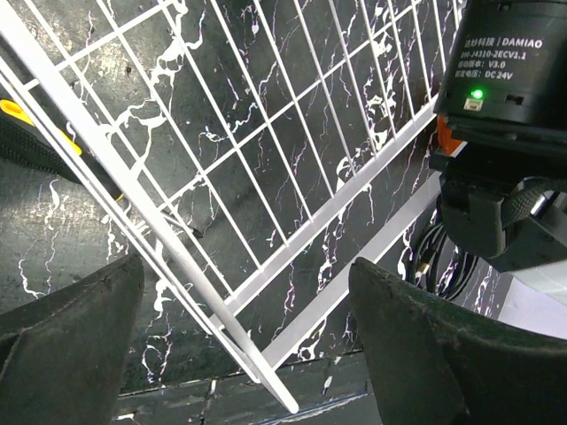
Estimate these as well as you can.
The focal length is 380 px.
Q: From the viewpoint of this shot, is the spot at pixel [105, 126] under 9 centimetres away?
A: No.
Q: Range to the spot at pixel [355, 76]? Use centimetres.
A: 34.0 centimetres.
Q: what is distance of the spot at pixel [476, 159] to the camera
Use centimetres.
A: 20.8 centimetres.
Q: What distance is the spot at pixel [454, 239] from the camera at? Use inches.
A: 9.0 inches.
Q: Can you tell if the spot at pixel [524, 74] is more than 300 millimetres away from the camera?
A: No.
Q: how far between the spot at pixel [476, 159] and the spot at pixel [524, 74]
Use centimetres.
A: 5.5 centimetres.
